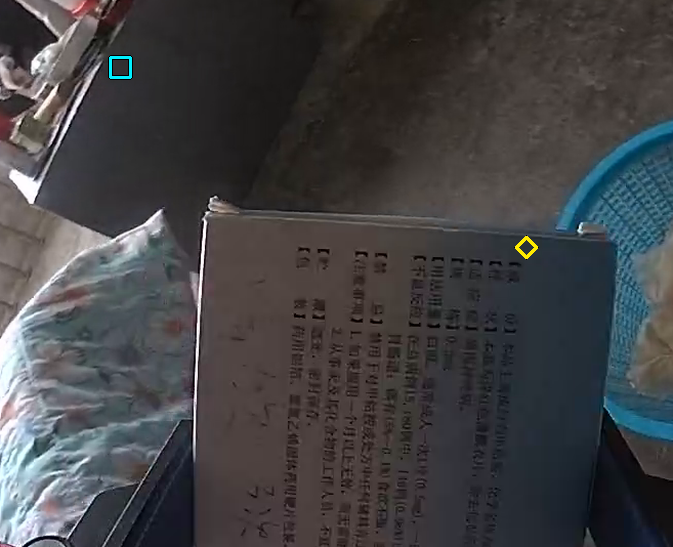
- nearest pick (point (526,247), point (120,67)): point (526,247)
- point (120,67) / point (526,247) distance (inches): 43.7
